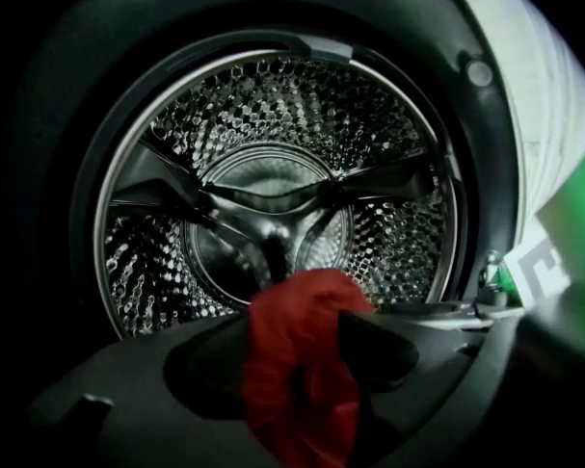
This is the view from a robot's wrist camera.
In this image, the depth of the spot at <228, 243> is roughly fifteen inches.
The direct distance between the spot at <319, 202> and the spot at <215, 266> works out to fourteen inches.
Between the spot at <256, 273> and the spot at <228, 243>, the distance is four inches.
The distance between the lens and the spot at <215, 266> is fourteen inches.
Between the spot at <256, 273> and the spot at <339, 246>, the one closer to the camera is the spot at <256, 273>.
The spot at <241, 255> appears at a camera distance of fifteen inches.
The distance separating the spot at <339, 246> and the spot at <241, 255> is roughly twelve inches.
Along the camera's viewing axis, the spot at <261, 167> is fifteen inches out.
